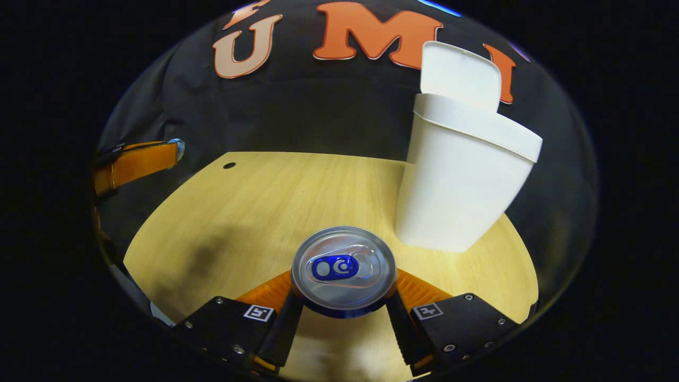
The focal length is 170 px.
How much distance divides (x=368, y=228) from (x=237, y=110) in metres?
0.637

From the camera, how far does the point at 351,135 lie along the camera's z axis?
0.539 metres

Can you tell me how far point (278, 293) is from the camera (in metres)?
0.095

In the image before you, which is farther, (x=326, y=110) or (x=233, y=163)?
(x=233, y=163)

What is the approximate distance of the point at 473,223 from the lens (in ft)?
0.716

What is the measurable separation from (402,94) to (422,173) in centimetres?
34.7

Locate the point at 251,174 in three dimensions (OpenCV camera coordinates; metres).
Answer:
(-0.288, -0.080, 0.495)

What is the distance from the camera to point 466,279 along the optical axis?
21.2 centimetres

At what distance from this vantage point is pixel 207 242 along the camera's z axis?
265 mm

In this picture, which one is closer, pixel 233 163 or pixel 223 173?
pixel 223 173

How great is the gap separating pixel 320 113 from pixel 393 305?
1.831ft

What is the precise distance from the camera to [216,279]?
7.99 inches

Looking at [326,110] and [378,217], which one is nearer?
[378,217]

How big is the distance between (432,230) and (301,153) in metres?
0.546

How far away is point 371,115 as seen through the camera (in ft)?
1.532

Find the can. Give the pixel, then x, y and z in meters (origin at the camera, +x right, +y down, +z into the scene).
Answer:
(343, 268), at (0.002, 0.052, 0.099)

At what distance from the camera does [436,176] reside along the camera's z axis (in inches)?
7.85

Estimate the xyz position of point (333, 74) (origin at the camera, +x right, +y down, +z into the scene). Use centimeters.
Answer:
(-1.8, -38.8, 36.2)
